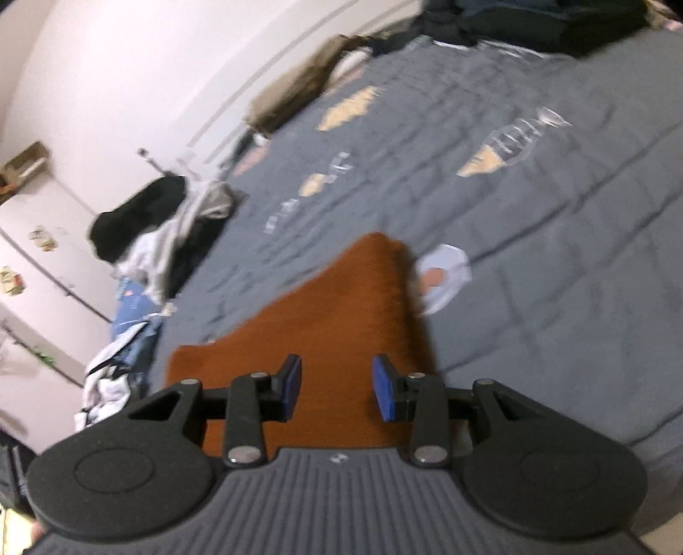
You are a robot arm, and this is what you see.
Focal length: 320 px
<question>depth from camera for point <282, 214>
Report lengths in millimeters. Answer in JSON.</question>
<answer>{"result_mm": 577}</answer>
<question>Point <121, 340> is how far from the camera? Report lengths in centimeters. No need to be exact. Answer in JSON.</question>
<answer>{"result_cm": 66}</answer>
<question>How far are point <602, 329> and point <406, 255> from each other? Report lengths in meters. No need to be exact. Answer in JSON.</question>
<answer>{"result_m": 0.18}</answer>
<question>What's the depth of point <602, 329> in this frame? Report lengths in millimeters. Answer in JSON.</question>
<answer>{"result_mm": 130}</answer>
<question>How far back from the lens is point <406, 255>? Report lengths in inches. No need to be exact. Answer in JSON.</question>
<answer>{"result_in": 11}</answer>
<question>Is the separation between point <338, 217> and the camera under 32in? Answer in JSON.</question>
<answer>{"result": true}</answer>
